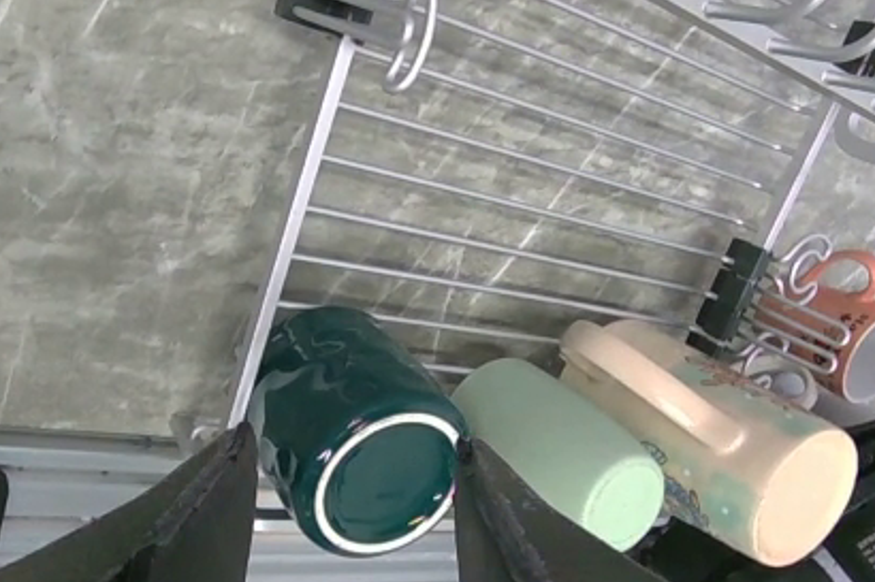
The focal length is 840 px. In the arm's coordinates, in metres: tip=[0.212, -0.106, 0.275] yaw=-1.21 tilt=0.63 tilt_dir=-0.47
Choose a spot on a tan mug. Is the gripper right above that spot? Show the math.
Tan mug: at (758, 472)
Where the gripper would land: (87, 142)
Offset right in the picture ≈ 0.246 m
Offset up in the picture ≈ -0.140 m
Picture right, in the arm's axes = (cos(yaw), sin(yaw)) = (cos(-1.21), sin(-1.21)) = (0.353, -0.936)
Picture up, in the arm's axes = (-sin(yaw), cos(yaw)) = (0.936, 0.353)
Move = offset right × picture right + offset up × picture up = 0.246 × (0.353, -0.936) + (-0.140) × (0.936, 0.353) = (-0.044, -0.280) m
Goal = tip + move = (0.212, -0.106) + (-0.044, -0.280) = (0.168, -0.386) m
Length of the move = √((-0.044)² + (-0.280)²) = 0.283 m
Lined up (within 0.02 m)? 0.283 ≥ 0.02, so no
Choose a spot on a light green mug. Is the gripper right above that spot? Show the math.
Light green mug: at (587, 467)
Where the gripper would land: (87, 142)
Offset right in the picture ≈ 0.176 m
Offset up in the picture ≈ -0.138 m
Picture right, in the arm's axes = (cos(yaw), sin(yaw)) = (cos(-1.21), sin(-1.21)) = (0.353, -0.936)
Picture up, in the arm's axes = (-sin(yaw), cos(yaw)) = (0.936, 0.353)
Move = offset right × picture right + offset up × picture up = 0.176 × (0.353, -0.936) + (-0.138) × (0.936, 0.353) = (-0.067, -0.213) m
Goal = tip + move = (0.212, -0.106) + (-0.067, -0.213) = (0.145, -0.319) m
Length of the move = √((-0.067)² + (-0.213)²) = 0.223 m
Lined up (within 0.02 m)? 0.223 ≥ 0.02, so no
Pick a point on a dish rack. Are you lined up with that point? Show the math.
Dish rack: at (611, 37)
Where the gripper would land: (87, 142)
Offset right in the picture ≈ 0.280 m
Offset up in the picture ≈ 0.030 m
Picture right, in the arm's axes = (cos(yaw), sin(yaw)) = (cos(-1.21), sin(-1.21)) = (0.353, -0.936)
Picture up, in the arm's axes = (-sin(yaw), cos(yaw)) = (0.936, 0.353)
Move = offset right × picture right + offset up × picture up = 0.280 × (0.353, -0.936) + 0.030 × (0.936, 0.353) = (0.127, -0.251) m
Goal = tip + move = (0.212, -0.106) + (0.127, -0.251) = (0.339, -0.357) m
Length of the move = √(0.127² + (-0.251)²) = 0.281 m
Lined up (within 0.02 m)? 0.281 ≥ 0.02, so no
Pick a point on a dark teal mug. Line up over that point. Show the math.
Dark teal mug: at (355, 425)
Where the gripper would land: (87, 142)
Offset right in the picture ≈ 0.065 m
Offset up in the picture ≈ -0.091 m
Picture right, in the arm's axes = (cos(yaw), sin(yaw)) = (cos(-1.21), sin(-1.21)) = (0.353, -0.936)
Picture up, in the arm's axes = (-sin(yaw), cos(yaw)) = (0.936, 0.353)
Move = offset right × picture right + offset up × picture up = 0.065 × (0.353, -0.936) + (-0.091) × (0.936, 0.353) = (-0.062, -0.093) m
Goal = tip + move = (0.212, -0.106) + (-0.062, -0.093) = (0.150, -0.199) m
Length of the move = √((-0.062)² + (-0.093)²) = 0.112 m
Lined up to begin with (within 0.02 m)? 0.112 ≥ 0.02, so no
